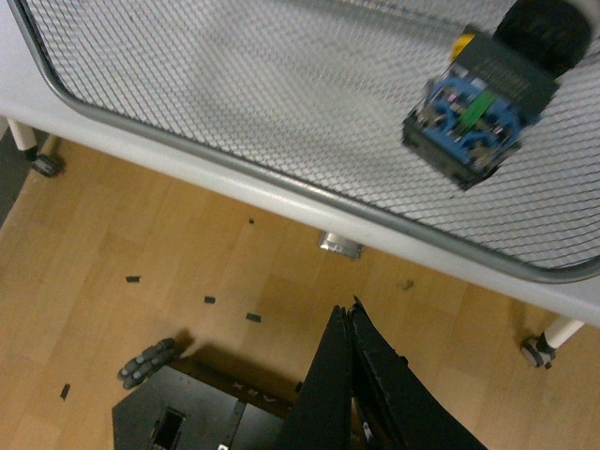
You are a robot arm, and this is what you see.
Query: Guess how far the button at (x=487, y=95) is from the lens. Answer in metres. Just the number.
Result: 0.141
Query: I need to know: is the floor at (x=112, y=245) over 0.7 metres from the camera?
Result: Yes
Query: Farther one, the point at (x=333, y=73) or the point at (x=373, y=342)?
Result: point at (x=333, y=73)
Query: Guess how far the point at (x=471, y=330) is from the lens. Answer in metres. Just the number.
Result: 0.905
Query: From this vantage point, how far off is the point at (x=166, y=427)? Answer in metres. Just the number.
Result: 0.752
